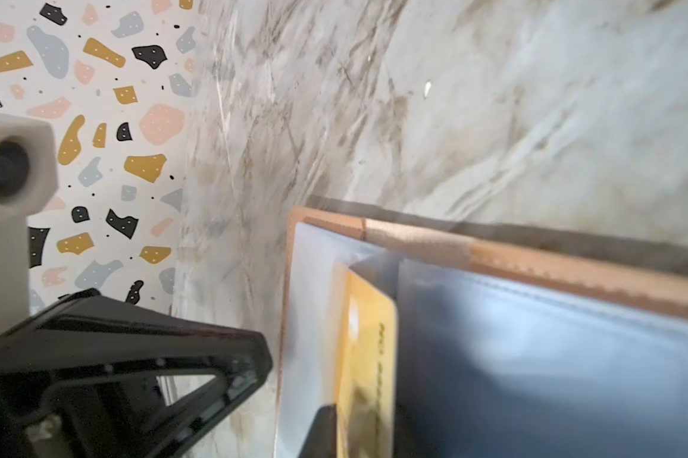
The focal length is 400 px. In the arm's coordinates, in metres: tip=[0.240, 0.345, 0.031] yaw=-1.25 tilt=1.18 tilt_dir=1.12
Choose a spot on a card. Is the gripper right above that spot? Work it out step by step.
Card: at (366, 357)
Spot straight below the gripper: (417, 417)
Gap right in the picture ≈ 0.006 m (measured parallel to the ground, though from here the point appears left of the landing spot)
Gap up in the picture ≈ 0.016 m
Picture right, in the arm's axes = (cos(yaw), sin(yaw)) = (cos(-1.25), sin(-1.25)) = (0.315, -0.949)
Picture up, in the arm's axes = (-sin(yaw), cos(yaw)) = (0.949, 0.315)
Move = gap right · picture right + gap up · picture up = 0.006 · (0.315, -0.949) + 0.016 · (0.949, 0.315) = (0.017, -0.001) m
Goal = tip + move = (0.240, 0.345) + (0.017, -0.001) = (0.257, 0.344) m
Distance to move = √(0.017² + (-0.001)²) = 0.017 m
Lined up (within 0.02 m)? 0.017 < 0.02, so yes
